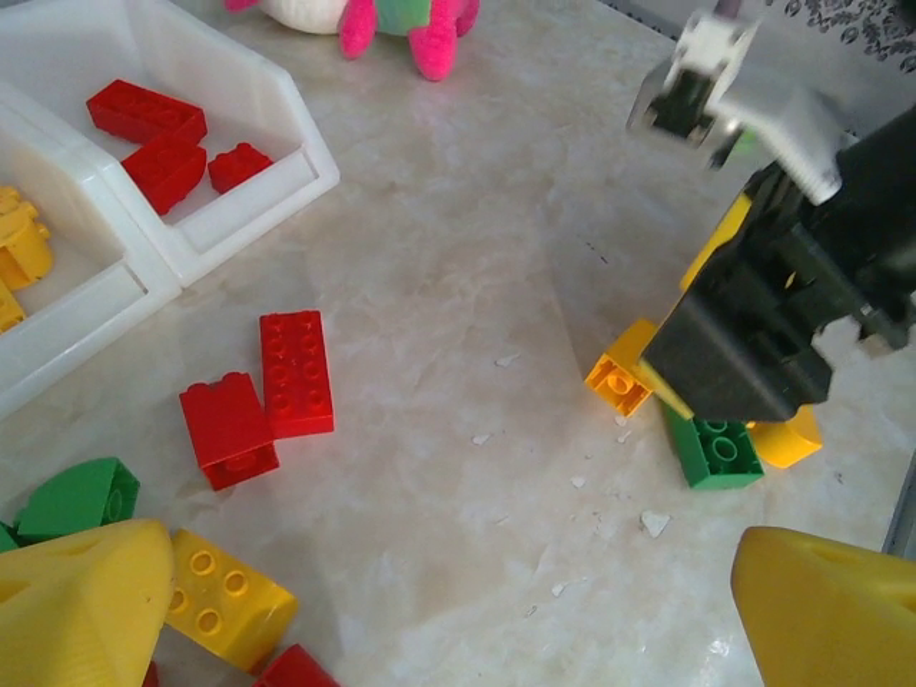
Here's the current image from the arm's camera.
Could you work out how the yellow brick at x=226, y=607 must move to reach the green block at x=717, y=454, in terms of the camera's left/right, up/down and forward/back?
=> right by 22.4 cm, up by 4.7 cm, forward by 6.8 cm
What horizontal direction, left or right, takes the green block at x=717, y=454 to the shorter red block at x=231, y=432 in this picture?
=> left
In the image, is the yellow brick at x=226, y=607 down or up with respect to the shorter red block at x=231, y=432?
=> down
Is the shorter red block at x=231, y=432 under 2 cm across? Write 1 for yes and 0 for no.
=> 0
